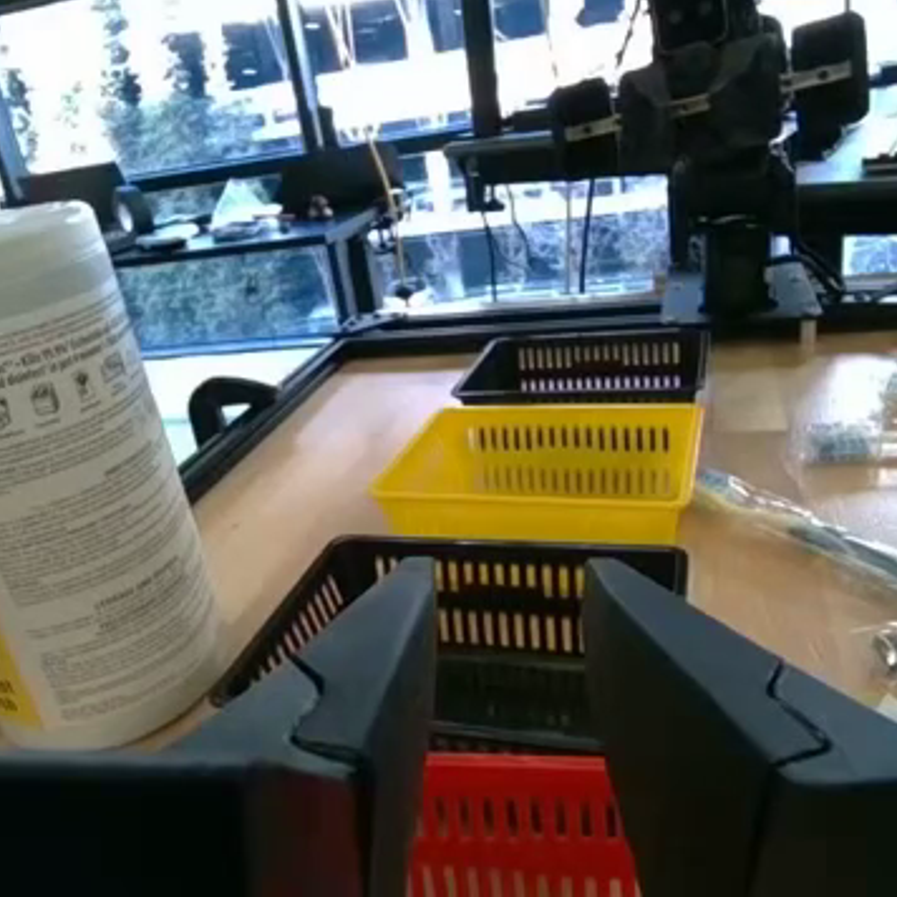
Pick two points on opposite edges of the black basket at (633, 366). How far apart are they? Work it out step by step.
Actual size ≈ 15.9 cm
Edges: (472, 368), (703, 364)
Size in pixels = sqrt((703 - 472)^2 + (368 - 364)^2) = 231 px
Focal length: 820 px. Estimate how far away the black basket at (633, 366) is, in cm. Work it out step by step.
Depth = focal length * actual size / size in pixels = 820 * 15.9 / 231 = 56.4 cm
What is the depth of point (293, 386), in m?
0.709
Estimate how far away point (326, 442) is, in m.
0.622
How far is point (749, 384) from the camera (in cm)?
60.0
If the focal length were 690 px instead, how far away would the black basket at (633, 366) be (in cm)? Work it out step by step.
Depth = focal length * actual size / size in pixels = 690 * 15.9 / 231 = 47.5 cm
